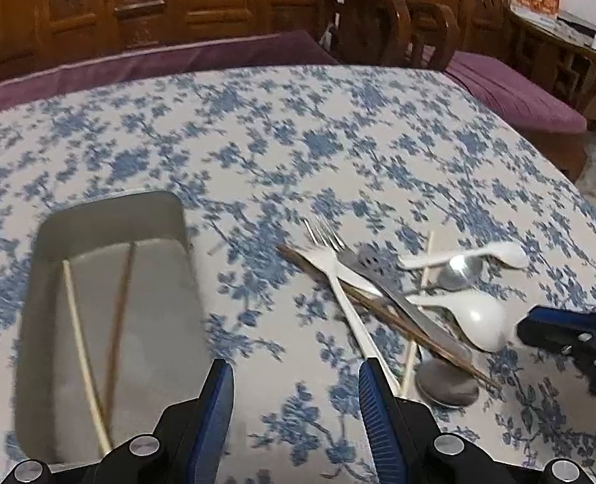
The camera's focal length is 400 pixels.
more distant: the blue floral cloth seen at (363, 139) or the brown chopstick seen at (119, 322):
blue floral cloth
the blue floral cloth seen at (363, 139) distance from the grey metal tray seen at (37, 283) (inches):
16
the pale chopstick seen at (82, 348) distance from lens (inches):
10
